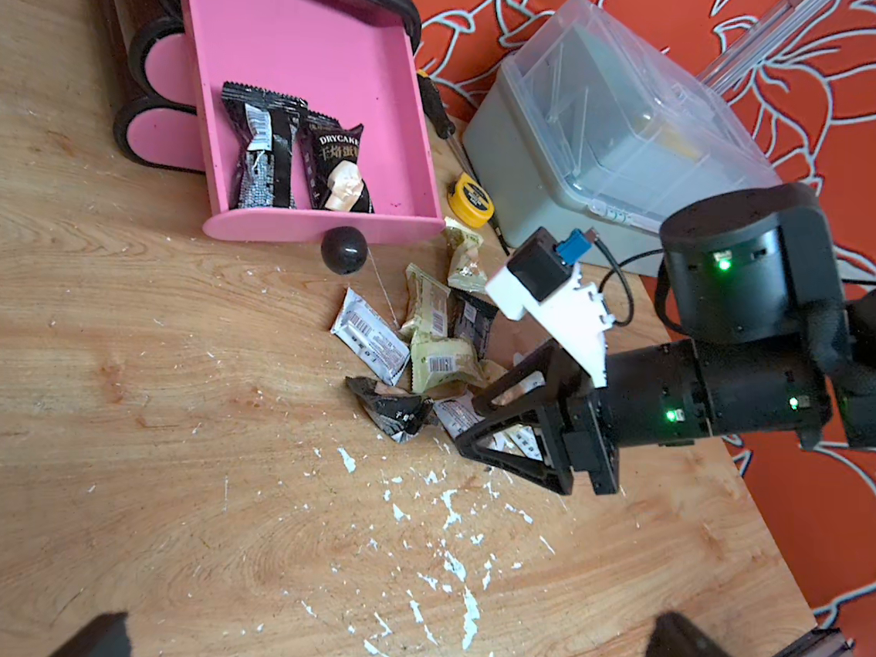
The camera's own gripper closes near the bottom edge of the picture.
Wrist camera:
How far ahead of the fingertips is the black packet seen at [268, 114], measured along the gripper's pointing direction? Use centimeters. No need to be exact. about 28 centimeters
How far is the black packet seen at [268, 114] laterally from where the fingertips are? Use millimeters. 69 millimeters to the left
